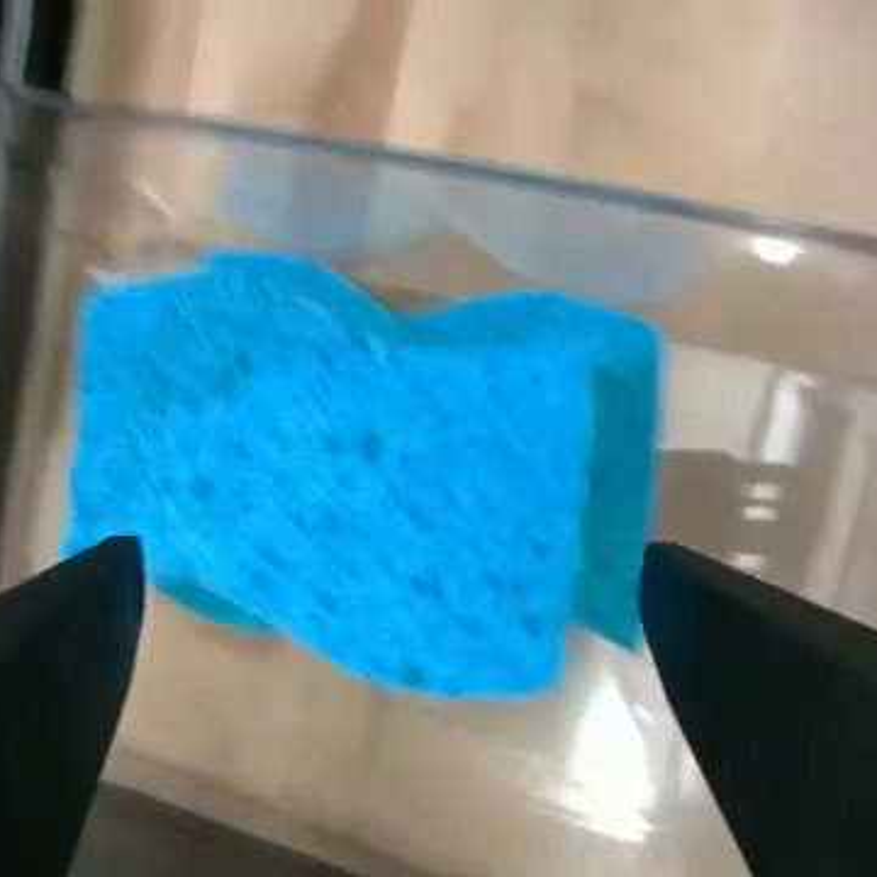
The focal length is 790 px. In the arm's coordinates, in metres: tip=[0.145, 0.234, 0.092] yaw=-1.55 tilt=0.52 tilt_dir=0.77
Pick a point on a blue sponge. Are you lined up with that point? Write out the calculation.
Blue sponge: at (356, 464)
Spot straight below the gripper: (475, 550)
Gap right in the picture ~ -0.023 m
Gap up in the picture ~ 0.016 m
Picture right, in the arm's axes = (cos(yaw), sin(yaw)) = (cos(-1.55), sin(-1.55)) = (0.021, -1.000)
Picture up, in the arm's axes = (-sin(yaw), cos(yaw)) = (1.000, 0.021)
Move = gap right * picture right + gap up * picture up = -0.023 * (0.021, -1.000) + 0.016 * (1.000, 0.021) = (0.016, 0.023) m
Goal = tip + move = (0.145, 0.234) + (0.016, 0.023) = (0.161, 0.257) m
Distance to move = sqrt(0.016**2 + 0.023**2) = 0.028 m
Lined up (within 0.02 m)? 0.028 >= 0.02, so no
